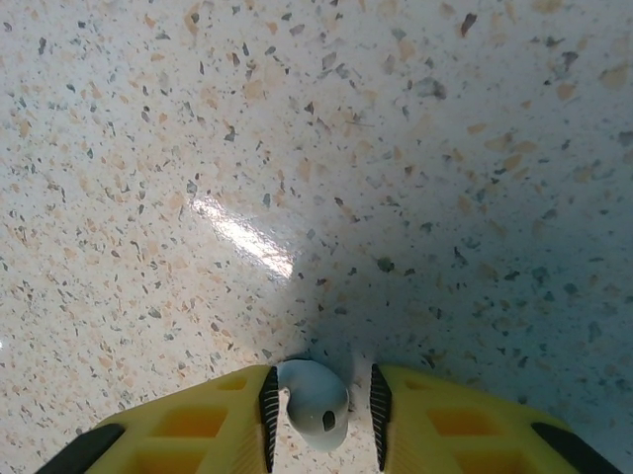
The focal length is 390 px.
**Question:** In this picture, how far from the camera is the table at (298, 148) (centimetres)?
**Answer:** 8.4 cm

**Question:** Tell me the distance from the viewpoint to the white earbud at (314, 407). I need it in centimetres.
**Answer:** 8.7 cm

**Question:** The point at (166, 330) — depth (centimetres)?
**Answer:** 11.3 cm

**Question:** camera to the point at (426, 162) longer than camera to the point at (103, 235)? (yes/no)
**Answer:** no

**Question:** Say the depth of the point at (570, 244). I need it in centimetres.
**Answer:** 7.2 cm

